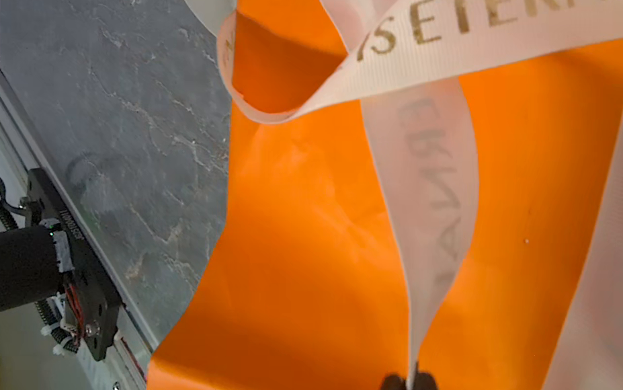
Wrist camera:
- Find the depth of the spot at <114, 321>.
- 42.9 centimeters from the camera.
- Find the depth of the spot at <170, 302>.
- 35.0 centimeters from the camera.
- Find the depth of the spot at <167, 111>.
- 31.5 centimeters from the camera.
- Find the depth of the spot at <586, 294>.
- 10.5 centimeters from the camera.
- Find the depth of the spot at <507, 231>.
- 11.7 centimeters from the camera.
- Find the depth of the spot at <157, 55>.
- 31.4 centimeters from the camera.
